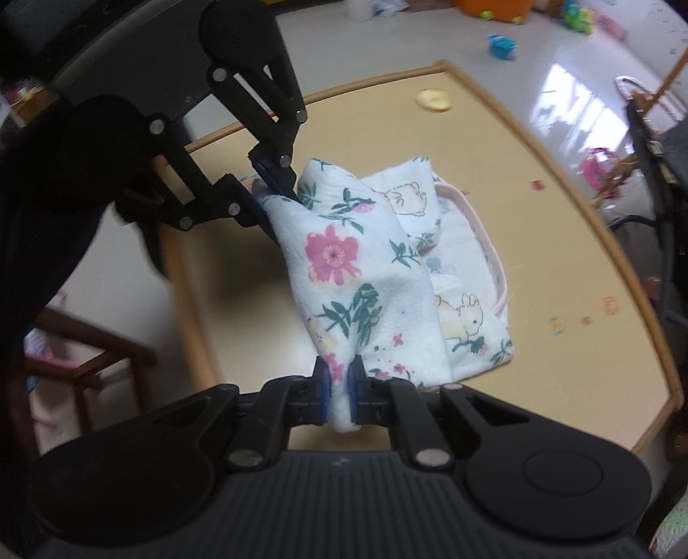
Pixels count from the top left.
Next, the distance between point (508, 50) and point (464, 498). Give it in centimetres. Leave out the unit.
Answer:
167.6
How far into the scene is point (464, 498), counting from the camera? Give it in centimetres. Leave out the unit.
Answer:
4.1
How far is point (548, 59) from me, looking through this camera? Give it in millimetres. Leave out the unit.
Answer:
1127
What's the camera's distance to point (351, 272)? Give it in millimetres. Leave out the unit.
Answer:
141
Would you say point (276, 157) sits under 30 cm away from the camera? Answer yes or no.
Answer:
yes
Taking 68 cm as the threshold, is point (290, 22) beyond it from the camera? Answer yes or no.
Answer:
yes
